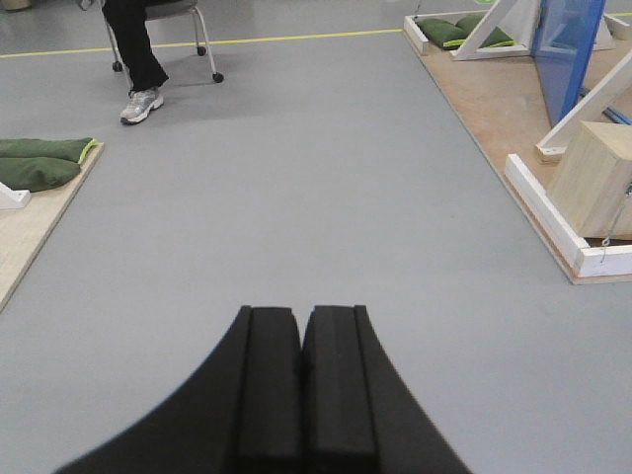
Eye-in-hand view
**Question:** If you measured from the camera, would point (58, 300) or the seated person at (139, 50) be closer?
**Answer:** point (58, 300)

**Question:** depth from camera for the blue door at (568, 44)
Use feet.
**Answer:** 6.3

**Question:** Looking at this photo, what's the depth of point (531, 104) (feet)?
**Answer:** 7.2

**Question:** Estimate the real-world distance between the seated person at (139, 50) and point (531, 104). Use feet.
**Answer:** 5.9

